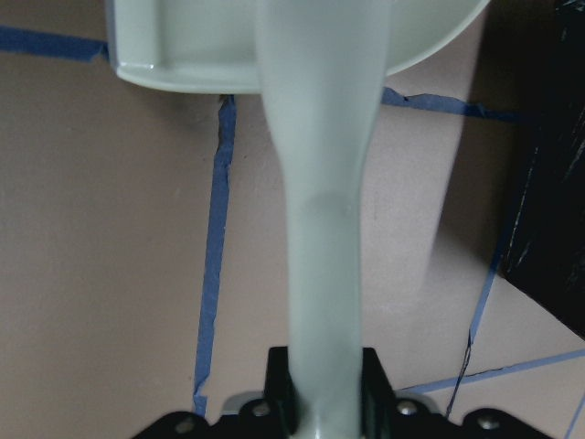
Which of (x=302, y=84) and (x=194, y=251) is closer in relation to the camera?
(x=302, y=84)

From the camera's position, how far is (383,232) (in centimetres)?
30.0

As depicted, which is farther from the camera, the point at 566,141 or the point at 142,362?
the point at 566,141

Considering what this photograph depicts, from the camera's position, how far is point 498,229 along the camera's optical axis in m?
0.346

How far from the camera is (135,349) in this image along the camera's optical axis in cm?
25.6

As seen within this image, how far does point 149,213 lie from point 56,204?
4.5cm

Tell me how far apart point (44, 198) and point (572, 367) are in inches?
21.35

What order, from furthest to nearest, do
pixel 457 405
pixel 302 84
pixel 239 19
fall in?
1. pixel 457 405
2. pixel 239 19
3. pixel 302 84

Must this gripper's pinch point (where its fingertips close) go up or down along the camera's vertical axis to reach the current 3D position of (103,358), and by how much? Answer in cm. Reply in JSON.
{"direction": "down", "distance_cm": 2.3}

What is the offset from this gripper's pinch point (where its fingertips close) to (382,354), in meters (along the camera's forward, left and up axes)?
(0.183, -0.059, -0.050)

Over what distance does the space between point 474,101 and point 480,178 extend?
0.195 ft

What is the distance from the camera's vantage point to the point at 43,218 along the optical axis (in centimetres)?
21.1

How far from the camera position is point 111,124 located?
0.683 feet

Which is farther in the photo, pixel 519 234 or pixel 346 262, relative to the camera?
pixel 519 234

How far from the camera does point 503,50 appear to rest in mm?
288

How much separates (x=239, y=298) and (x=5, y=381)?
13.5 cm

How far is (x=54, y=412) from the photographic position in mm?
249

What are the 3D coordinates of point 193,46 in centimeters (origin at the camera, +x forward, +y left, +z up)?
(19.9, 4.8, 8.2)

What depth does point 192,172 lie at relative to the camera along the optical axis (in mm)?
232

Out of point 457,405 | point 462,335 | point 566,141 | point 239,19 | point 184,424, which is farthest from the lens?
point 457,405

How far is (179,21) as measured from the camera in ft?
0.637

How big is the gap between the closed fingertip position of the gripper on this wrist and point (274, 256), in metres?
0.120

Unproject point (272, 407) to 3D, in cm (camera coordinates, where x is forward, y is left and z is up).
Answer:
(11.5, 0.6, -5.1)

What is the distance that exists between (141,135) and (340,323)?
0.143 metres

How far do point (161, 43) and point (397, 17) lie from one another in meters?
0.118

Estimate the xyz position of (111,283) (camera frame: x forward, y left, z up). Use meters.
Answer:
(0.235, 0.102, -0.034)

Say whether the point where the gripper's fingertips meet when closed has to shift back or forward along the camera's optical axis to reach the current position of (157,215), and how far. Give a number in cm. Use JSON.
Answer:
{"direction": "forward", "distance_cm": 7.3}
